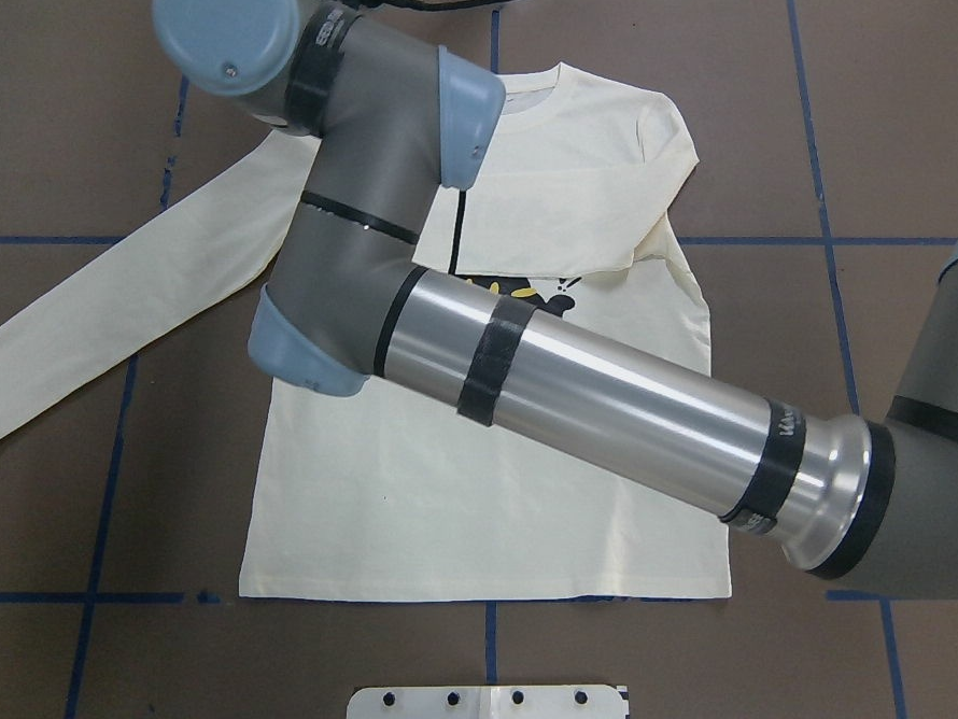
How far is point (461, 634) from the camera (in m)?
0.74
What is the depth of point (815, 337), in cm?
85.8
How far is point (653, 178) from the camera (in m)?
0.92
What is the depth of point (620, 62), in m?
0.99
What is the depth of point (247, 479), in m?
0.80
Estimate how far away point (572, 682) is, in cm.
72.0
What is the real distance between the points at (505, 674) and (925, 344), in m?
0.50
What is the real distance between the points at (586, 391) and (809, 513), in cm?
13.7
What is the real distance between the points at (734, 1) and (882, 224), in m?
0.37
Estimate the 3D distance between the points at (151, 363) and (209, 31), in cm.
54.0
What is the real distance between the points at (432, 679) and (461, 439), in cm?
23.7
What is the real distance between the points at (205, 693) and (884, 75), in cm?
107.0
